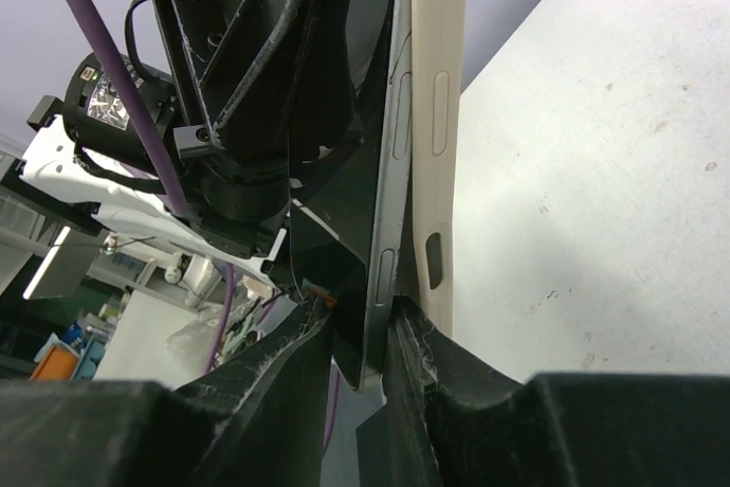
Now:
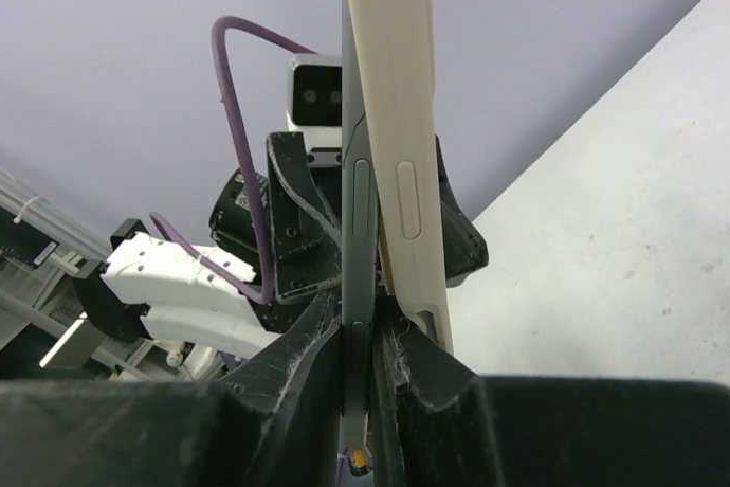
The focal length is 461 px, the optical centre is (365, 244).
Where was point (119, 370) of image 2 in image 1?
[129, 290]
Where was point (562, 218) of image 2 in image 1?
[572, 69]
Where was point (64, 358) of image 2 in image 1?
[49, 287]
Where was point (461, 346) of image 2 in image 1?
[459, 233]
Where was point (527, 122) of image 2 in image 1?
out of view
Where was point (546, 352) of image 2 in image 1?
[556, 230]
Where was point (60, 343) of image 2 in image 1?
[41, 272]
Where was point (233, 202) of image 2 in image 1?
moved
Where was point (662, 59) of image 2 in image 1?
out of view
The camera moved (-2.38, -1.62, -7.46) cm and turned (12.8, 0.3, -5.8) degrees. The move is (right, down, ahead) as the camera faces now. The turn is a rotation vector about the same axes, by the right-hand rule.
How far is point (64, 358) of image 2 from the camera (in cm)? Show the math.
In image 1: (49, 287)
Lens distortion: small
Corrected for the turn = (49, 287) rotated by (-12.8, -0.3, 5.8) degrees = (25, 361)
Shift in x = 25 - 64 = -39 px
Pixels from centre = 25 - 365 = -340 px
Depth = (focal length × move right - pixels from centre × move ahead) / shift = (461 × (-2.38) - (-340) × (-7.46)) / (-39) = (-1097.18 - 2536.4) / (-39) = -3633.58 / (-39) = 93.2 cm
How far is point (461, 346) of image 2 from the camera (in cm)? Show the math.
In image 1: (459, 233)
Lens distortion: small
Corrected for the turn = (459, 233) rotated by (-12.8, -0.3, 5.8) degrees = (454, 347)
Shift in x = 454 - 461 = -7 px, too small to triangulate
Depth by eye ≈ 54.9 cm
